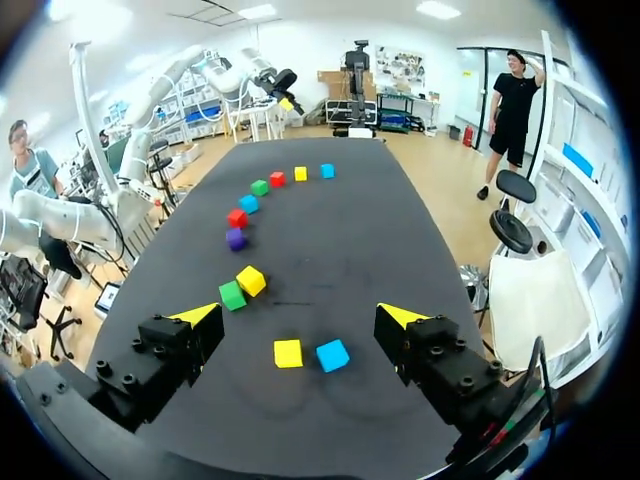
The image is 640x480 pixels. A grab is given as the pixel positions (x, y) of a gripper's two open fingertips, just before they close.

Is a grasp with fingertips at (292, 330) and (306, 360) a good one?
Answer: No

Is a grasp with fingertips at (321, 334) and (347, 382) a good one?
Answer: Yes

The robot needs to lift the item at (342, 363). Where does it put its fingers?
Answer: [[312, 366], [351, 350]]

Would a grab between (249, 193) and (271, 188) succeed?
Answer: Yes

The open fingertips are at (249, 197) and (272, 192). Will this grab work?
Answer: No

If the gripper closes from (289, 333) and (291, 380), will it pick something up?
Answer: Yes

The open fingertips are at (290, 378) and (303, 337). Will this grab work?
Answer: Yes

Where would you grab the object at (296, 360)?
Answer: [[270, 356], [310, 355]]

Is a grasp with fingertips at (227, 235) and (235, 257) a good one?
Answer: Yes

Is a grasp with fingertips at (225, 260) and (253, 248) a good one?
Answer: No

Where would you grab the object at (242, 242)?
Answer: [[225, 248], [249, 238]]

